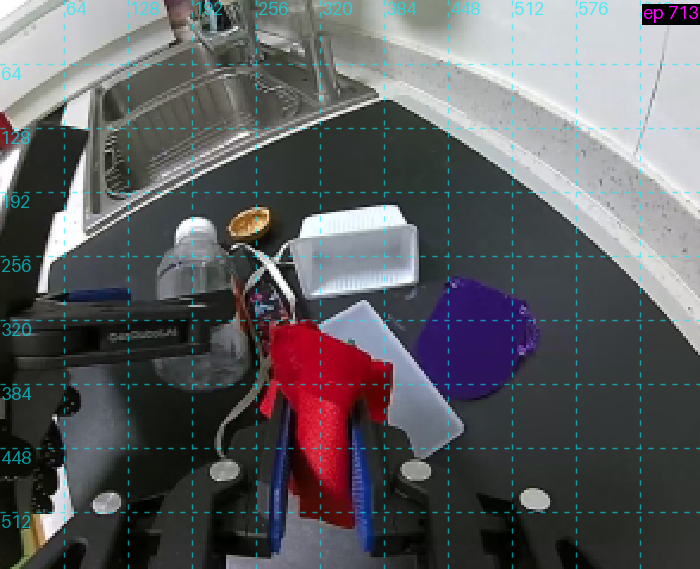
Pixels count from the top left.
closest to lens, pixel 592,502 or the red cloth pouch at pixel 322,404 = red cloth pouch at pixel 322,404
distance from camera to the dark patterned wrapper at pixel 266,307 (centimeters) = 24.1
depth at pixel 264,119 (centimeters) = 60.8
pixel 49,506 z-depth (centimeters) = 12.5
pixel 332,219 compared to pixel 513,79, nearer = pixel 332,219
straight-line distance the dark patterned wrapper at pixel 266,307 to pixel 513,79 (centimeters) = 32.7
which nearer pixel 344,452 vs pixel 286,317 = pixel 344,452
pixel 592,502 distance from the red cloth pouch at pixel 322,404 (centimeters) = 18.5
